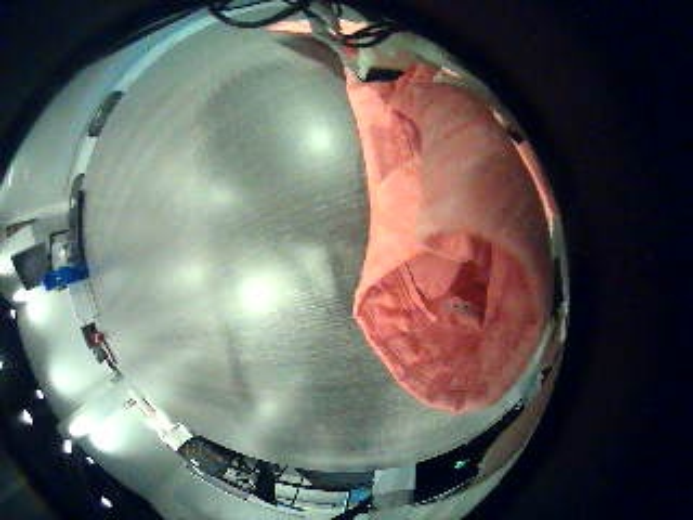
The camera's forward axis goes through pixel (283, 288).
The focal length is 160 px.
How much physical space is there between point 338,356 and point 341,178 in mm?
112

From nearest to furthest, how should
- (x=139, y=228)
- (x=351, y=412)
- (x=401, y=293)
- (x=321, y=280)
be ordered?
(x=401, y=293) → (x=321, y=280) → (x=351, y=412) → (x=139, y=228)

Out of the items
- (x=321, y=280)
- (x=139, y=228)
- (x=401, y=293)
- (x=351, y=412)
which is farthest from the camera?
(x=139, y=228)

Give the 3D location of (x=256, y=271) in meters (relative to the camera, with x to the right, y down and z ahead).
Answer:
(-0.017, -0.011, 0.109)

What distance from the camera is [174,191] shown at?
116 millimetres

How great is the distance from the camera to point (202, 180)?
10.4 cm

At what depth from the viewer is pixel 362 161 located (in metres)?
0.068

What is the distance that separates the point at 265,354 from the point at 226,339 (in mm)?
39

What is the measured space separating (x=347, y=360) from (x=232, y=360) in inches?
4.07

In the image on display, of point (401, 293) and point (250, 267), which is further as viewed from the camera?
point (250, 267)

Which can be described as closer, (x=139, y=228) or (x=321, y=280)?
(x=321, y=280)

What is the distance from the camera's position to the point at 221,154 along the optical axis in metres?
0.093

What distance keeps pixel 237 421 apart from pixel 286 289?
219 mm

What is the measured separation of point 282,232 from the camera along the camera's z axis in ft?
0.313

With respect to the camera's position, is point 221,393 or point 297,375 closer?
point 297,375

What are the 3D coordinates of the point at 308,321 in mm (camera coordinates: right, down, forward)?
(18, 22, 106)

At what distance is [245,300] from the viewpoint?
118 millimetres

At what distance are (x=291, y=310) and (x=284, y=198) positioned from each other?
72mm

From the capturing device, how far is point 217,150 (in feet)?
0.304

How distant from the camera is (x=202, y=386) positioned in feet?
0.610

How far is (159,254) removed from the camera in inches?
5.65

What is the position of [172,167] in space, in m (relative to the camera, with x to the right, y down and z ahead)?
(-0.104, -0.114, 0.110)

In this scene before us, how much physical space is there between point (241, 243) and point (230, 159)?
63 millimetres
